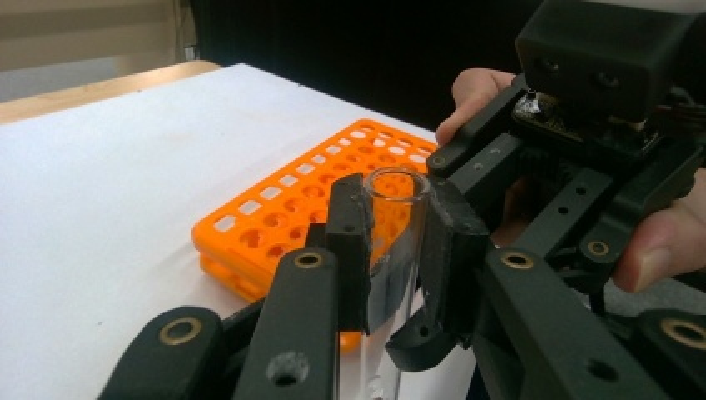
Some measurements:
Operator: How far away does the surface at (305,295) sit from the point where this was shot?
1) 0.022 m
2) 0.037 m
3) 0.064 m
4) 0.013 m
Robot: 3
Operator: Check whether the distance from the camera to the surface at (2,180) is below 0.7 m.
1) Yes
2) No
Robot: 1
